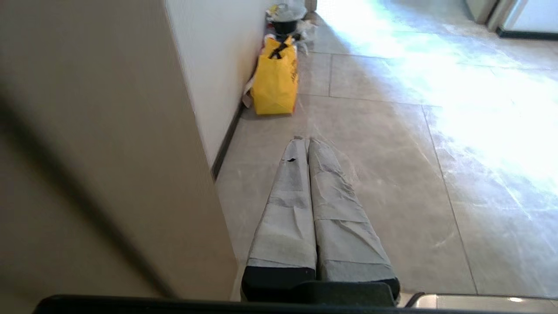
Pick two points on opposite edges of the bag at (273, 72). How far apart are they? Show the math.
Actual span ≈ 31.0 cm
Opposite edges: (272, 38), (276, 113)
Span in the image = √((276 - 272)² + (113 - 38)²) = 75 px
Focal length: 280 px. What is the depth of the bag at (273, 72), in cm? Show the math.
Distance from the camera = focal length · actual span / span in the image = 280 · 31.0 / 75 = 115.7 cm
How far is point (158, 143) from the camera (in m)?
0.285
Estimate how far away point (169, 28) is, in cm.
28.6
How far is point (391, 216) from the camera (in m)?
0.872
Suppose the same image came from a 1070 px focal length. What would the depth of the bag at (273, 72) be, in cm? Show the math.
Distance from the camera = focal length · actual span / span in the image = 1070 · 31.0 / 75 = 442.3 cm
